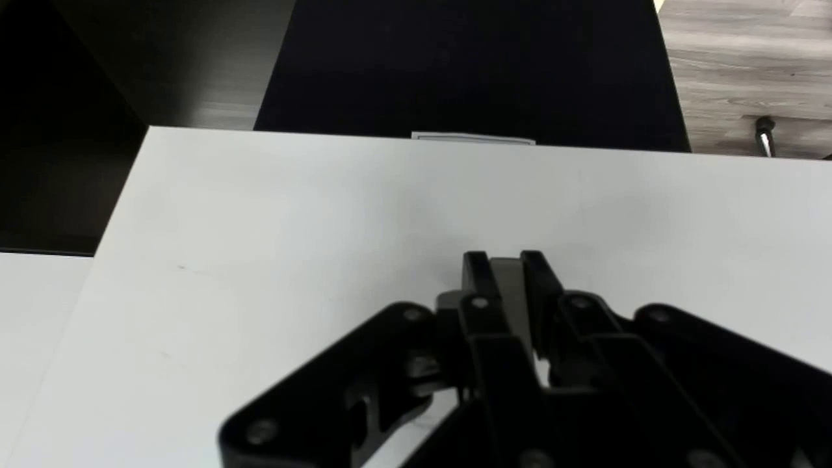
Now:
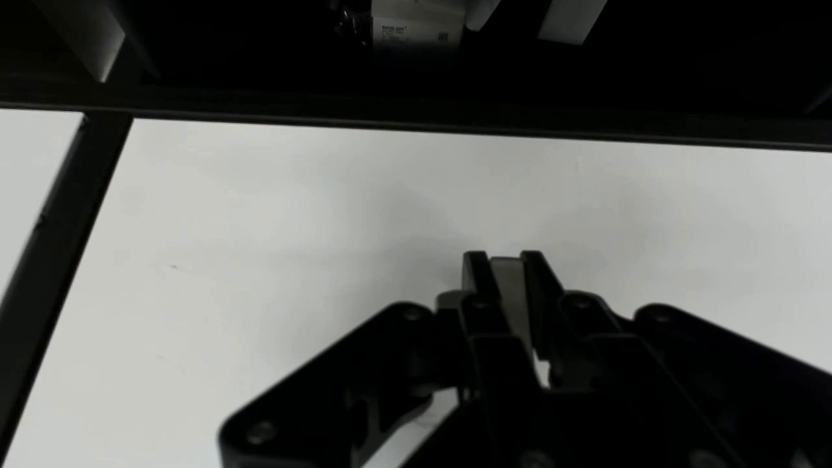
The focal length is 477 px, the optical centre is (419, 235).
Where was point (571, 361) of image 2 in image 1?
on the gripper
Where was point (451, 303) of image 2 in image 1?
on the gripper
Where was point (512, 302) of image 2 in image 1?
on the gripper
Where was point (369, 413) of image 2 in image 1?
on the gripper
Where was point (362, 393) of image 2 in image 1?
on the gripper
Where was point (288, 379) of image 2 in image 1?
on the gripper
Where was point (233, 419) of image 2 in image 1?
on the gripper
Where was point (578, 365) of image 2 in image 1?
on the gripper
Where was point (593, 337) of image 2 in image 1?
on the gripper
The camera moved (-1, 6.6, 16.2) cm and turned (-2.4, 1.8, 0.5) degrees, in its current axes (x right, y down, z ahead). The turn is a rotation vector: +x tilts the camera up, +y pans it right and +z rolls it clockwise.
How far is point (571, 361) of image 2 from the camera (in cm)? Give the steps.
Match in image 1: it moves with the camera, so can't triangulate
Depth by eye: about 11.9 cm
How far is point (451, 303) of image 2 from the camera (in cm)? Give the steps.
Match in image 1: it moves with the camera, so can't triangulate
Depth by eye: about 14.5 cm
